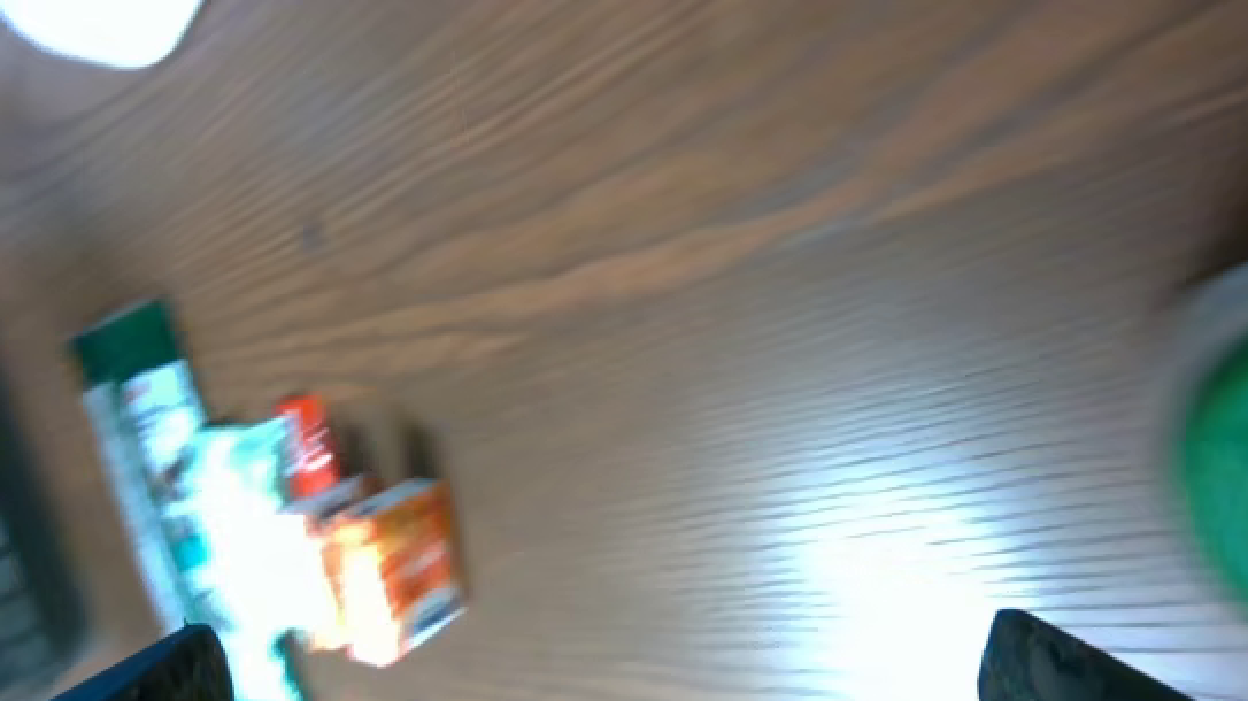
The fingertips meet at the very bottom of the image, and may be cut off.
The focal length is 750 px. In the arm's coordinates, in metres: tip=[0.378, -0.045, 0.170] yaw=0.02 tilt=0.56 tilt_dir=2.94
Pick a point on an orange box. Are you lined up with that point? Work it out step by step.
Orange box: pixel (384, 538)
Where the gripper would land: (886, 374)
Error right in the picture ~ -0.198 m
Error up in the picture ~ -0.097 m
Picture right, in the arm's axes = (cos(yaw), sin(yaw)) = (cos(0.02), sin(0.02)) = (1.000, 0.020)
Picture up, in the arm's axes = (-sin(yaw), cos(yaw)) = (-0.020, 1.000)
Move = error right * picture right + error up * picture up = -0.198 * (1.000, 0.020) + (-0.097) * (-0.020, 1.000) = (-0.196, -0.101) m
Target = tip + move = (0.378, -0.045) + (-0.196, -0.101) = (0.182, -0.146) m
Distance to move = sqrt((-0.196)**2 + (-0.101)**2) = 0.220 m
Lined up (within 0.02 m)? 0.220 >= 0.02, so no
